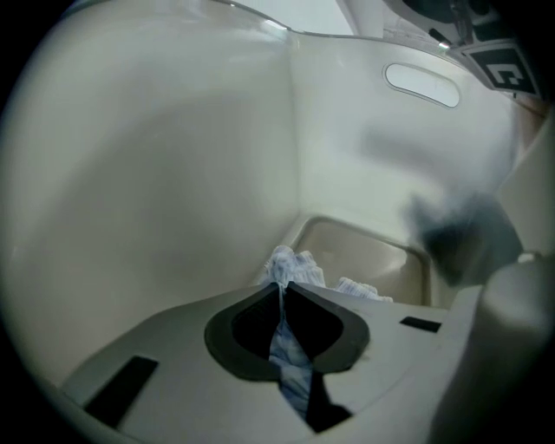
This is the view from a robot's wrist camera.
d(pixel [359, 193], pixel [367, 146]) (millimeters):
123
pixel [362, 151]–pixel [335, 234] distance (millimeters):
223
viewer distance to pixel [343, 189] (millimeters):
322
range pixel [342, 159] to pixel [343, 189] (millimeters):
77
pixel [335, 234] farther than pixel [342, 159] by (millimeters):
47
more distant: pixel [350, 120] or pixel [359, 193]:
pixel [359, 193]
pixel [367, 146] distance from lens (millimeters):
251
